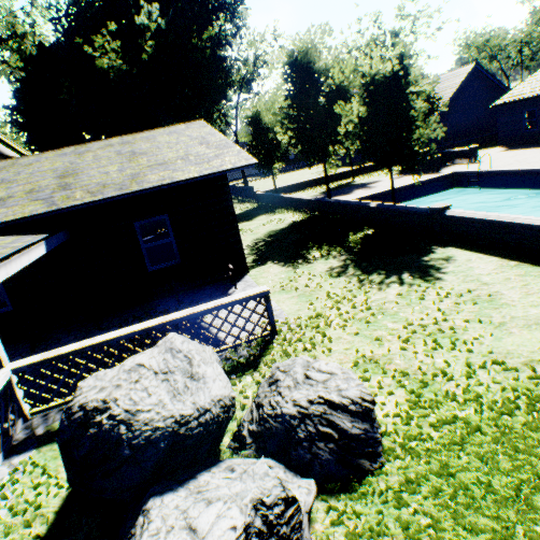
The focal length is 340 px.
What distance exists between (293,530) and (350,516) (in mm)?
646

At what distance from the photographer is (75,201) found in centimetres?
810

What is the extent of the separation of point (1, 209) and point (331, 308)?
28.3 ft

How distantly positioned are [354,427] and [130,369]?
277cm

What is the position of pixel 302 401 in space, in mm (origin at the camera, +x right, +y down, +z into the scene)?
(376, 1592, 4366)

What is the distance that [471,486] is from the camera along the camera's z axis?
12.4 ft

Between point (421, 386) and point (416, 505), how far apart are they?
1.72 meters

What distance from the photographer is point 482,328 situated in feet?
20.6

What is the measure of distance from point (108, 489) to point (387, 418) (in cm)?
348

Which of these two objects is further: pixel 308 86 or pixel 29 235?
pixel 308 86

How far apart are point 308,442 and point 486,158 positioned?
90.6 feet

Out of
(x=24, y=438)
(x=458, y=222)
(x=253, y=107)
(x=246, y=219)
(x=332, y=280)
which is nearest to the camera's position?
(x=24, y=438)

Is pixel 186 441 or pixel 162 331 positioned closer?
pixel 186 441

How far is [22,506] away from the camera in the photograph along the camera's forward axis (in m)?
4.39

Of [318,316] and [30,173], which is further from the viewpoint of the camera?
[30,173]

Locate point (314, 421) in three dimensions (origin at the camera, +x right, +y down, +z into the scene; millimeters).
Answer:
(500, 1757, 4227)

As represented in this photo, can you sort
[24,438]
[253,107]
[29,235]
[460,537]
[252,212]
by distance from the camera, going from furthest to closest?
[253,107], [252,212], [29,235], [24,438], [460,537]

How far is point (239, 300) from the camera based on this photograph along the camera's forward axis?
22.1ft

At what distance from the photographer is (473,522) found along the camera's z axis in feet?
11.2

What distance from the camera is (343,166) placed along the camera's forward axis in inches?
1842

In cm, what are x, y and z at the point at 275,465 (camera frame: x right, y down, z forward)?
(4, 219, 406)

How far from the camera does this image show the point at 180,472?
393 cm

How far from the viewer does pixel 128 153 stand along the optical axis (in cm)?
1157
